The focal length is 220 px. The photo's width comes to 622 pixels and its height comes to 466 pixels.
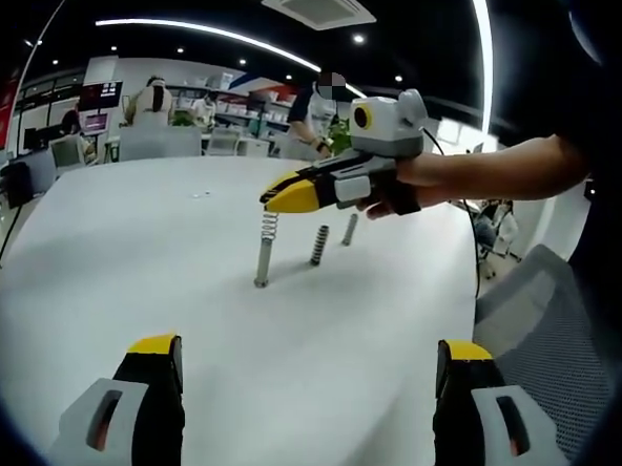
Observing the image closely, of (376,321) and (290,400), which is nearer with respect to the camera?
(290,400)

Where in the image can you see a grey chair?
(541, 315)

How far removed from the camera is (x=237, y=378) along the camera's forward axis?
0.441 feet

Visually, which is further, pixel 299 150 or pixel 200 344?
pixel 299 150

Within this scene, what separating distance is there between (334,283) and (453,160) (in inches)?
8.43

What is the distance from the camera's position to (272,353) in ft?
0.543

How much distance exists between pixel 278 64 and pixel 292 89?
78.4cm

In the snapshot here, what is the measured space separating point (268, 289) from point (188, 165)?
29.80 inches

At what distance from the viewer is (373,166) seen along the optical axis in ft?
0.664

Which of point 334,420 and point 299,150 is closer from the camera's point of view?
point 334,420

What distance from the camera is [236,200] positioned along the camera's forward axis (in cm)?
48.2

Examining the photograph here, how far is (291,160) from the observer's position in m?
1.428

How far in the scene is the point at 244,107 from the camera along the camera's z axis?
4.352 meters

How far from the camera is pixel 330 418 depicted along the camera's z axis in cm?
11.8

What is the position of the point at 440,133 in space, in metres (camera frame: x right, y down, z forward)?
(2.966, -2.311, 4.113)

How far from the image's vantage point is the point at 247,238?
338 mm

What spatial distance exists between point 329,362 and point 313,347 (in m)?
0.020

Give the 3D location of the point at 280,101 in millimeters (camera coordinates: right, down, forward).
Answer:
(-770, -3222, 4712)
